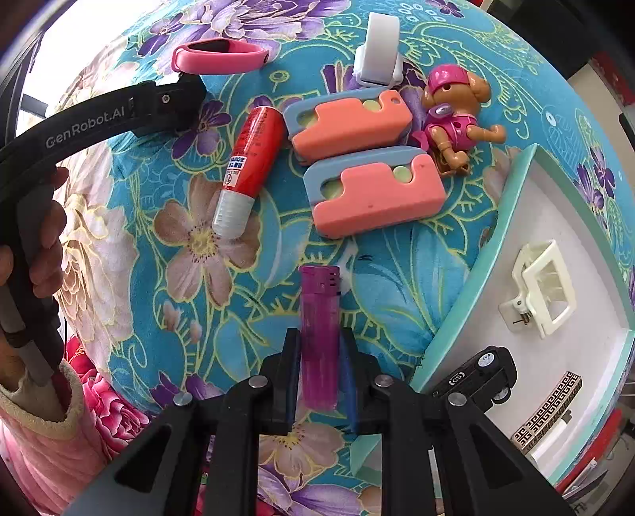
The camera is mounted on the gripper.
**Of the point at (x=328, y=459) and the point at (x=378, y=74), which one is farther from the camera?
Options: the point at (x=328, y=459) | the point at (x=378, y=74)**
the point at (x=328, y=459)

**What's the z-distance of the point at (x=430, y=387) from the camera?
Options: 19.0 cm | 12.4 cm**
12.4 cm

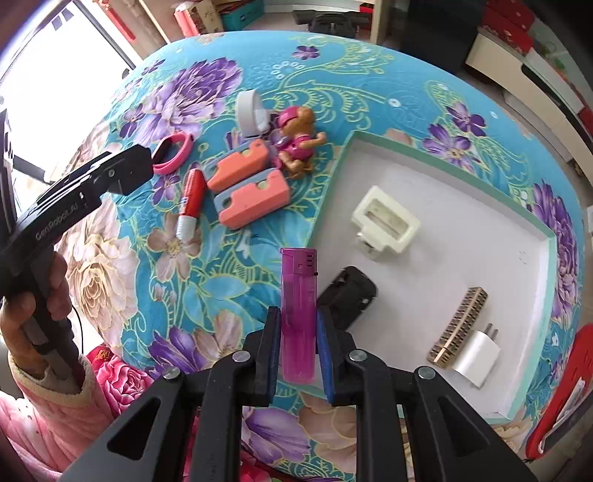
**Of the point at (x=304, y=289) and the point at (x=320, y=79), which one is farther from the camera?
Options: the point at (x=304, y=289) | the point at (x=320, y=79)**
the point at (x=320, y=79)

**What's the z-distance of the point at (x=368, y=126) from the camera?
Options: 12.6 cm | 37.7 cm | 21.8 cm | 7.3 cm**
21.8 cm

